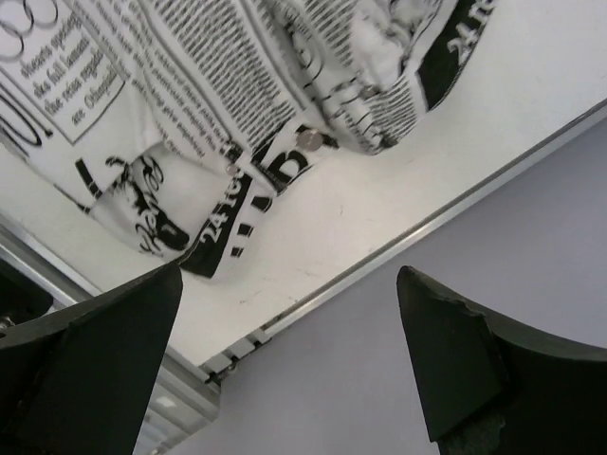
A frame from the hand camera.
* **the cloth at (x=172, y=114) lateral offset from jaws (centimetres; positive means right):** -7
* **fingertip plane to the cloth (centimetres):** 11
